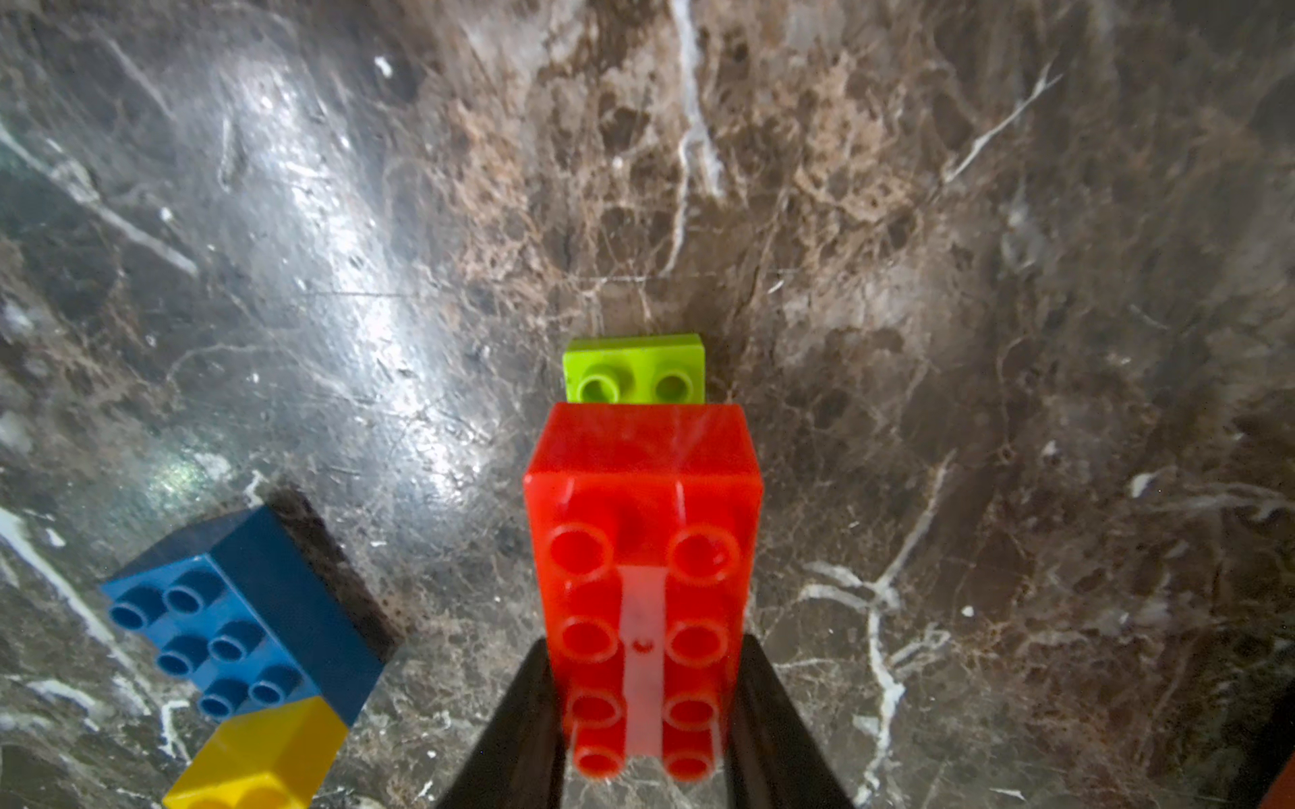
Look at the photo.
grip width for the long red studded plastic brick at pixel <645, 487>:
3.2 cm.
max dimension of the long red studded plastic brick at pixel <645, 487>:
6.3 cm.
the yellow brick at pixel <263, 762> z-depth:
11.3 cm.
